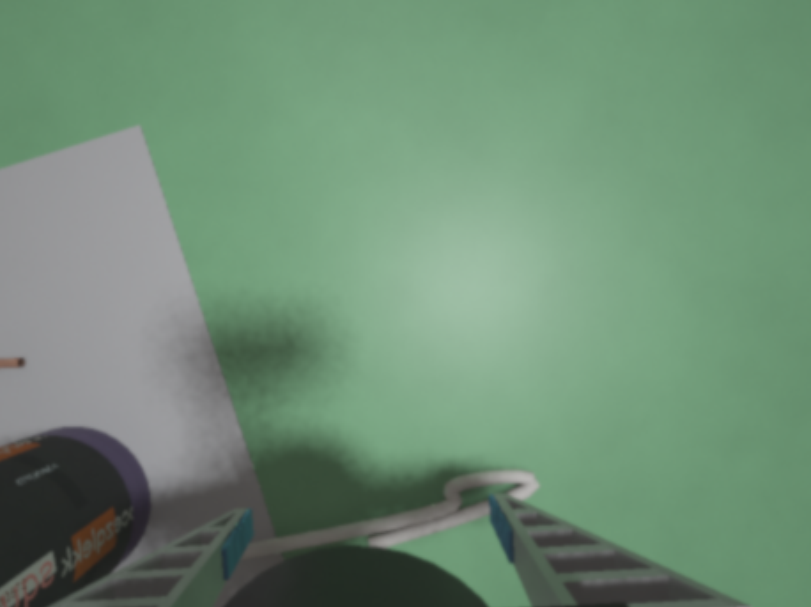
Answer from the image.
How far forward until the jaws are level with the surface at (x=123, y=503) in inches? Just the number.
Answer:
1.0
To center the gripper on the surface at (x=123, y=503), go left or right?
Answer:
left
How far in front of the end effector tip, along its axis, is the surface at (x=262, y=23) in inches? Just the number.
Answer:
2.1
